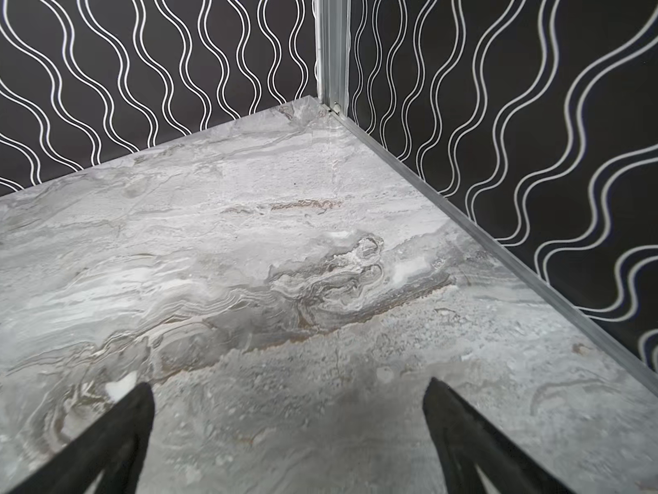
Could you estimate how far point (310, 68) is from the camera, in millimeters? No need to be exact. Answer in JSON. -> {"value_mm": 449}
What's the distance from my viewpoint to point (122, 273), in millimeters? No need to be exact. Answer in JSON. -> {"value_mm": 233}
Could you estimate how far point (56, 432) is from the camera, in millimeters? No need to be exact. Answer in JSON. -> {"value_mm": 157}
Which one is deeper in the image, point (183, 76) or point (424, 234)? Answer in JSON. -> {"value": "point (183, 76)"}
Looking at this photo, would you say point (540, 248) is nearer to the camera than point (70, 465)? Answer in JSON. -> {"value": false}
